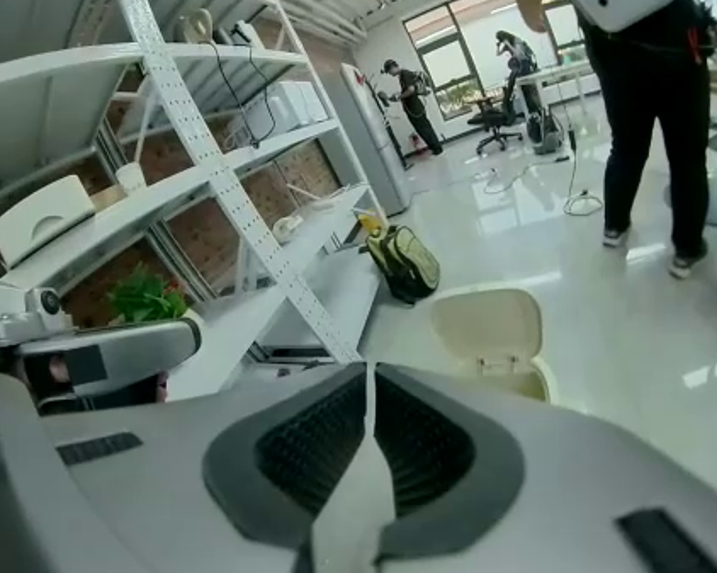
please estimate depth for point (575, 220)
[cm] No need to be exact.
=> 116 centimeters.
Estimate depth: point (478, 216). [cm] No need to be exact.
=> 172 centimeters.
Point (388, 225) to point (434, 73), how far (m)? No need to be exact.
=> 4.11 meters.
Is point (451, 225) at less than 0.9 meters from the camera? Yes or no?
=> No.
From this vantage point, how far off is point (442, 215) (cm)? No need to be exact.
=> 200 centimeters.
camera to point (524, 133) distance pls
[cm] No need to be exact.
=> 260 centimeters.
